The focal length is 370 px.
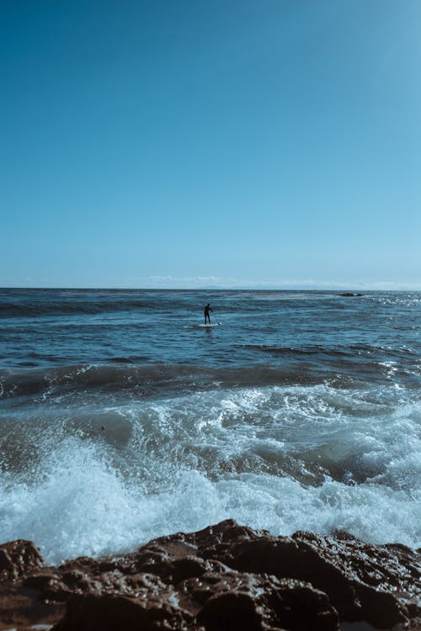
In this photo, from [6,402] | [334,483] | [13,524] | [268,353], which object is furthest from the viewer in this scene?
[268,353]

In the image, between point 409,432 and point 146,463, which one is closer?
point 146,463

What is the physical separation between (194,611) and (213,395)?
6.76 m

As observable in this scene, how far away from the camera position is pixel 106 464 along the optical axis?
5.38 meters

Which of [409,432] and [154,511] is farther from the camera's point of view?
[409,432]

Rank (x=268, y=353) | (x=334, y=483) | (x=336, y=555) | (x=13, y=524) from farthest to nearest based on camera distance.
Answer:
(x=268, y=353)
(x=334, y=483)
(x=13, y=524)
(x=336, y=555)

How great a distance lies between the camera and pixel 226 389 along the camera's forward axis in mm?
9922

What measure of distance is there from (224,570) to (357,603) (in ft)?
3.21

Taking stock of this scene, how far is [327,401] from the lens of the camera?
8719mm

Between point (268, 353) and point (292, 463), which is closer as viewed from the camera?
point (292, 463)

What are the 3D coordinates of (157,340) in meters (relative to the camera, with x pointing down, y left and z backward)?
(1.28, 2.75, -19.27)

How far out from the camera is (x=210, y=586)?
8.97 feet

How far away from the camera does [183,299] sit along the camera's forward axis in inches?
2717

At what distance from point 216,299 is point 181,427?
200ft

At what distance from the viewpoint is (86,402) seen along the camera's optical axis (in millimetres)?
8633

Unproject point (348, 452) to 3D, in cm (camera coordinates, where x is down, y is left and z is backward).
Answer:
(215, -216, -588)

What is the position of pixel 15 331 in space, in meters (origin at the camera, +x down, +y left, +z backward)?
(0.95, 11.31, -21.70)

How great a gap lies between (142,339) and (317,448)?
14.5m

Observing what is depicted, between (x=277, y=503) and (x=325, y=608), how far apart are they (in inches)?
69.4

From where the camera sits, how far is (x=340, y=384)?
1034cm

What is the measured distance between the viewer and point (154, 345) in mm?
17562

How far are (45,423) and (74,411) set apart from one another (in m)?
0.83

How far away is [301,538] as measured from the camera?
3188 mm
